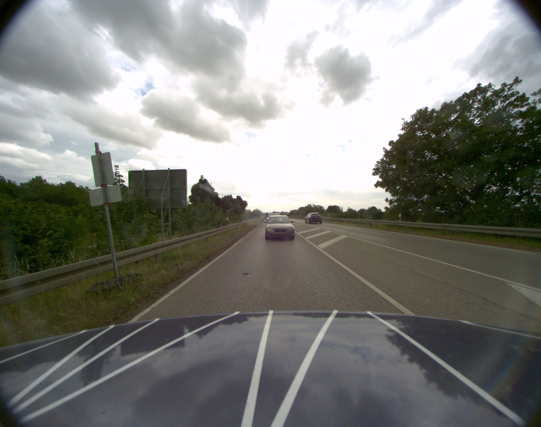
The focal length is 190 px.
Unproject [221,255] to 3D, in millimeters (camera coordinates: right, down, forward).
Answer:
(-2006, 1605, 7666)

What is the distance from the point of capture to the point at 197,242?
26.2 ft

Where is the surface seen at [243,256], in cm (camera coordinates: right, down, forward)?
(-113, 161, 748)

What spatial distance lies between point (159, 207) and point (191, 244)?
6.33 ft

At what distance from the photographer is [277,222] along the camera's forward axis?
46.1ft

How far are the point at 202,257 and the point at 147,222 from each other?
92.0 inches

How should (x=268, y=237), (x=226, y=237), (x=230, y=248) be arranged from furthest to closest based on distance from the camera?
(x=226, y=237) → (x=268, y=237) → (x=230, y=248)

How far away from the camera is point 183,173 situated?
289 inches

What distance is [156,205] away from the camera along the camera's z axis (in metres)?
7.40

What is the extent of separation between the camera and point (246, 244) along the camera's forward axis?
407 inches

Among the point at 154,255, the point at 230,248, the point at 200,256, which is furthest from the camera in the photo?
the point at 230,248

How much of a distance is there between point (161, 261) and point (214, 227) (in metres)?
10.2

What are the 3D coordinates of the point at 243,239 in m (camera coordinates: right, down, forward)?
(-1.85, 1.56, 12.62)

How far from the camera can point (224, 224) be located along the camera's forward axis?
20223 millimetres

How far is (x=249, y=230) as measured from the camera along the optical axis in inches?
695

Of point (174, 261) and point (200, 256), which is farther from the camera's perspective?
point (200, 256)

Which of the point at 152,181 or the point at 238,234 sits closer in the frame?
the point at 152,181

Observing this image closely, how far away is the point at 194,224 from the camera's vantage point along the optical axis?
12.1 m

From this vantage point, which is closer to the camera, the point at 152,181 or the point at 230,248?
the point at 152,181

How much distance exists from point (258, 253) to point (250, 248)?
1511 mm

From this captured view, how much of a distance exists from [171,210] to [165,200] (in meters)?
0.48

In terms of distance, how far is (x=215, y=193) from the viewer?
28531 mm

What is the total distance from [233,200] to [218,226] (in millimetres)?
34884
